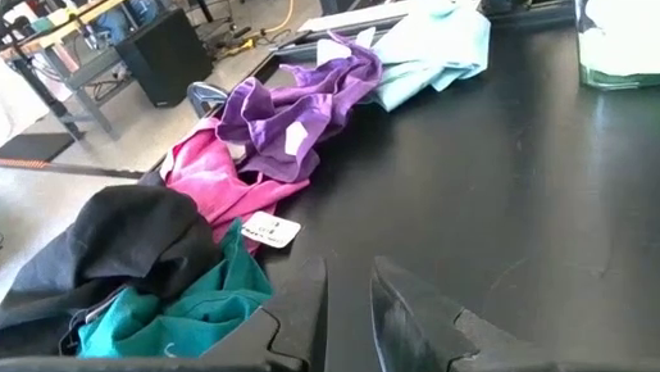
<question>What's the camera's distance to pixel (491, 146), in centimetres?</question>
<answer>Its depth is about 37.4 cm.</answer>
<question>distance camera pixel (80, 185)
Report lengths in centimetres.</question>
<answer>Depth: 297.9 cm.</answer>
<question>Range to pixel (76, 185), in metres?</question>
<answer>Estimated at 2.998 m.</answer>
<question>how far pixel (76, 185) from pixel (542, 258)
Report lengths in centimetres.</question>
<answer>Estimated: 339.4 cm.</answer>
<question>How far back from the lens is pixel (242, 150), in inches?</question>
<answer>About 18.7 in.</answer>
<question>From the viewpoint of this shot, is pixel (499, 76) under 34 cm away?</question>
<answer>nope</answer>
